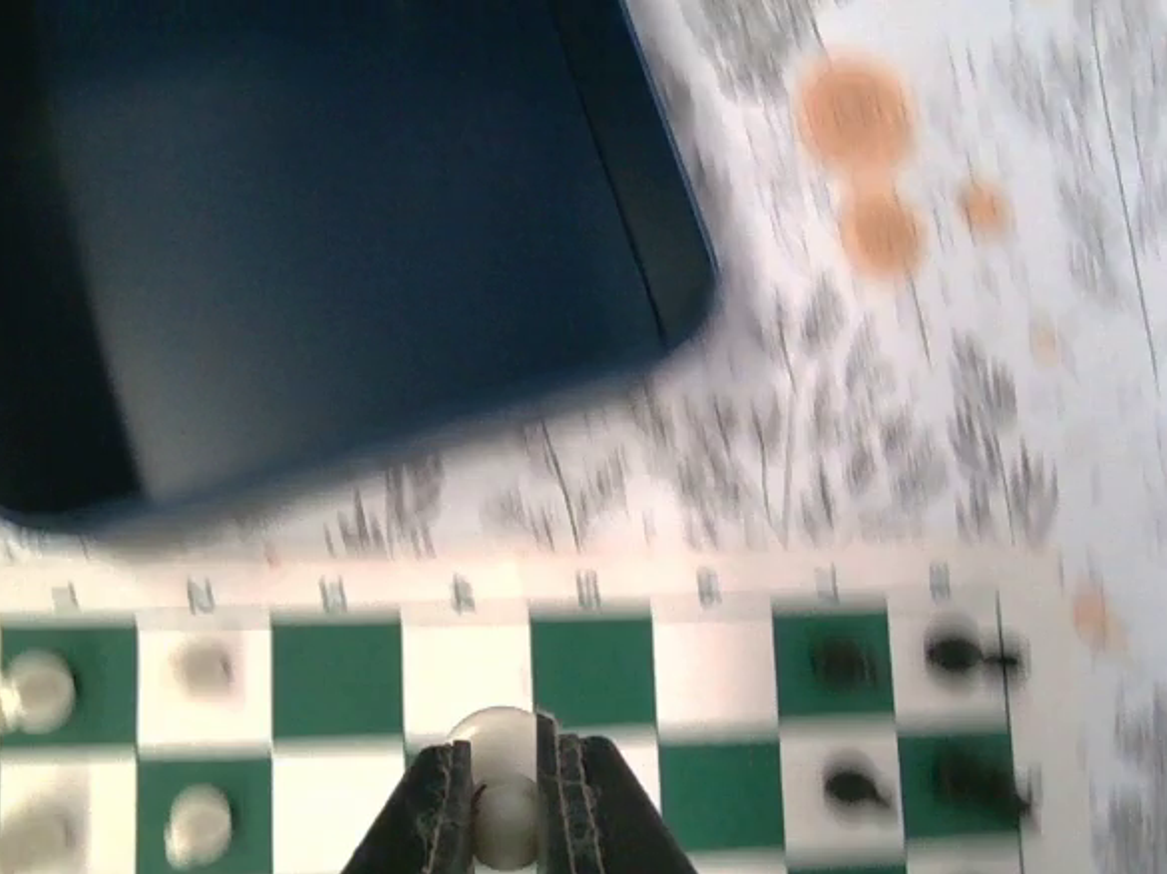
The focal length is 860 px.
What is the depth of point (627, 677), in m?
0.252
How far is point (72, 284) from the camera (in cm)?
25.0
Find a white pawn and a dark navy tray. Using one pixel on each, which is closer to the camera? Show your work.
White pawn: at (202, 817), depth ≈ 23.3 cm
Dark navy tray: at (296, 224), depth ≈ 25.9 cm
Compare the depths: 23.3 < 25.9
Closer: white pawn
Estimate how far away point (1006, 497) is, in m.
0.272
